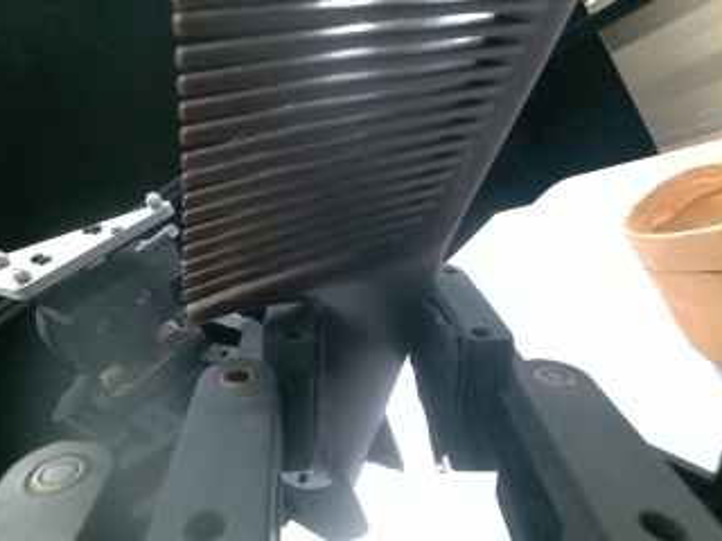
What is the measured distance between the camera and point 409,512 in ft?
0.92

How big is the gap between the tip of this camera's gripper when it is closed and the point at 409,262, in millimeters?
28

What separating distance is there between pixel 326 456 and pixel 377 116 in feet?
0.24

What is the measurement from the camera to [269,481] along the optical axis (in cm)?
5.1

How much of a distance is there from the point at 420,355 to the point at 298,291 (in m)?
0.03

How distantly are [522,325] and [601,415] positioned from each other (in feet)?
1.06

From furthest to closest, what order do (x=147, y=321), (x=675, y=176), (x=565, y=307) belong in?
(x=565, y=307)
(x=675, y=176)
(x=147, y=321)

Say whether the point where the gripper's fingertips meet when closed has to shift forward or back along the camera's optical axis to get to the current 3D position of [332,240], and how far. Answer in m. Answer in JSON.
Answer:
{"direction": "back", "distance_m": 0.032}

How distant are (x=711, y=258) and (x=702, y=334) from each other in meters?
0.05

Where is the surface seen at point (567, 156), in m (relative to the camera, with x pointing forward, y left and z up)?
(1.213, -0.491, 0.274)

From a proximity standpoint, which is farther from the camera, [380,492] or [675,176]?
[380,492]

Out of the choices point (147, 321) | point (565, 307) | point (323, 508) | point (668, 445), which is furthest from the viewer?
point (565, 307)

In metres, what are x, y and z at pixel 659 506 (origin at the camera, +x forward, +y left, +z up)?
(0.050, -0.029, -0.023)

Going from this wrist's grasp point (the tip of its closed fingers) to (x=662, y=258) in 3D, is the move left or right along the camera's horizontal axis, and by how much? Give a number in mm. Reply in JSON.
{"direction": "right", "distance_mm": 127}

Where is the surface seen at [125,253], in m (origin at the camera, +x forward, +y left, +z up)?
(0.182, 0.091, 0.007)

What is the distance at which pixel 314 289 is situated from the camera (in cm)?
8.5

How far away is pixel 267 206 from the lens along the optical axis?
2.95 inches

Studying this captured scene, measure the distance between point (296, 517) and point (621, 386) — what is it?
202 millimetres

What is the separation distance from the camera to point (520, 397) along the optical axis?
6.9 centimetres

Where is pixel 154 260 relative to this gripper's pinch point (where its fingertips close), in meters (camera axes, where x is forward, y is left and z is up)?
(0.074, 0.081, 0.010)

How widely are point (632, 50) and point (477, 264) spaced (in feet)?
4.31

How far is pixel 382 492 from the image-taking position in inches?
12.22

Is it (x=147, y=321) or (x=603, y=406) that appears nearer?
(x=603, y=406)

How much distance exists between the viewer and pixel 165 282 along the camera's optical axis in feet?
0.63

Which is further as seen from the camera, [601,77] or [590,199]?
[601,77]

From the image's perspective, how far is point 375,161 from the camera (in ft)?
0.25

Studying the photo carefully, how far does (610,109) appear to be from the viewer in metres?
1.19
